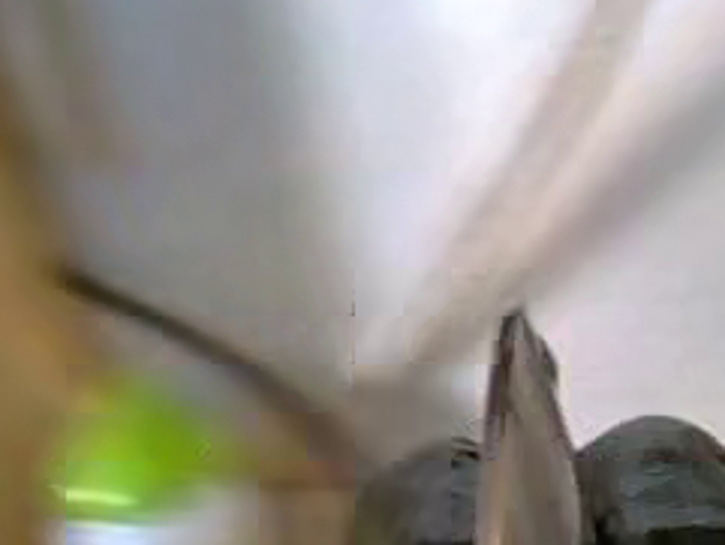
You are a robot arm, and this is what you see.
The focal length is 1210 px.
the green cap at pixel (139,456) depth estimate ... 33.9cm
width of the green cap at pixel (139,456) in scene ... 4.6cm
